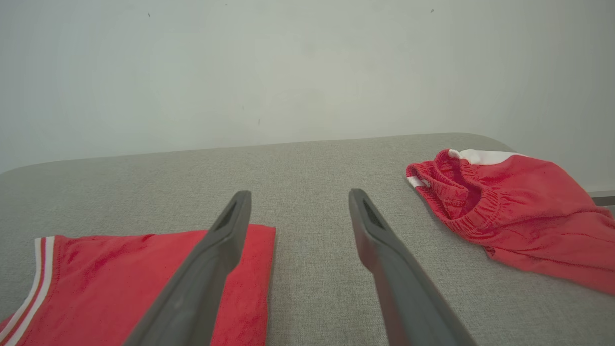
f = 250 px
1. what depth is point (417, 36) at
About 50.4 cm from the camera.
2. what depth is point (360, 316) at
About 17.2 cm from the camera.
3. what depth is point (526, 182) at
About 24.9 cm from the camera.
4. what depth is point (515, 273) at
About 19.1 cm from the camera.
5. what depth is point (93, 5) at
About 49.0 cm from the camera.
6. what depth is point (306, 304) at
About 18.3 cm from the camera.
